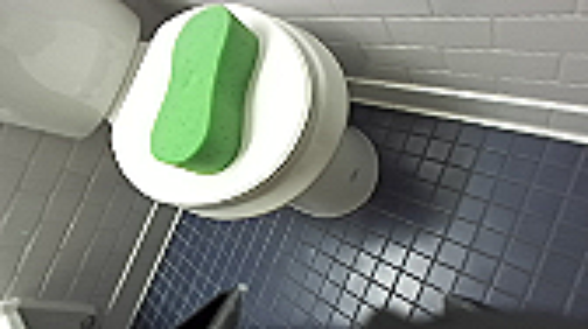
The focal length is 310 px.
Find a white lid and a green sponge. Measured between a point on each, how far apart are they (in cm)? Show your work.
White lid: pixel (278, 103), depth ~ 40.1 cm
Green sponge: pixel (197, 131), depth ~ 37.8 cm
Difference across the image ~ 10.7 cm
Depth difference = 40.1 - 37.8 = 2.3 cm
Straight-line distance = sqrt(difference across the image**2 + depth difference**2) = sqrt(10.7**2 + 2.3**2) = 10.9 cm
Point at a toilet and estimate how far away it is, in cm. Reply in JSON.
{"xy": [302, 166], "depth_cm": 40.3}
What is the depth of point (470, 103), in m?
0.623
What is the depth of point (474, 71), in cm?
53.2
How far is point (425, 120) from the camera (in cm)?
74.6
